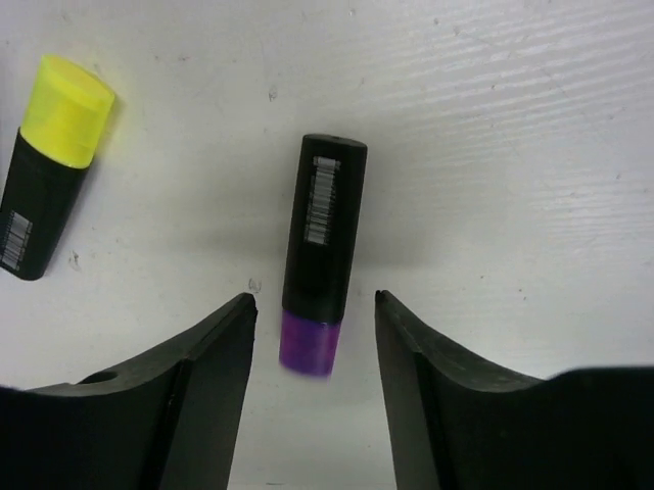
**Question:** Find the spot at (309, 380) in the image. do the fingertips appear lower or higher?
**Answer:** higher

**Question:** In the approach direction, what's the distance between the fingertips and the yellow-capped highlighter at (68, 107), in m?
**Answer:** 0.049 metres

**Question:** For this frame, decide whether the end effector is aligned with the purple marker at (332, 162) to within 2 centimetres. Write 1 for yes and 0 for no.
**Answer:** 0

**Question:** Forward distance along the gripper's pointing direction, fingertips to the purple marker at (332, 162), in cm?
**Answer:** 3.1 centimetres

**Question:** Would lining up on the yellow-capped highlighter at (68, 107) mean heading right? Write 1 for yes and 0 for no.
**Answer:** 0

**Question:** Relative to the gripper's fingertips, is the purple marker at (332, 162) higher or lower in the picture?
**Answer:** higher

